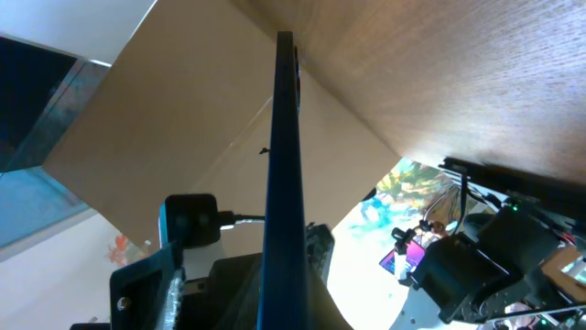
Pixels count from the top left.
Prompt: Estimate the camera's range to the surface at x=497, y=199. [millimeters] Roughly is fine. Digits only.
Response: 381

Prompt: How far is the surface at x=15, y=157 away from the surface at x=497, y=199 (millimeters)? Roughly is fine. Digits only.
Response: 1289

Prompt: Determine whether the surface at x=68, y=69 or the surface at x=99, y=24 is closer to the camera.
Response: surface at x=99, y=24

Prompt: I'm trying to tell which is farther from the camera, the surface at x=529, y=105 or the surface at x=475, y=294.
Response: surface at x=475, y=294

Prompt: camera to the surface at x=417, y=68 distance pls
[millimeters] Roughly is fine. Digits only.
Response: 317

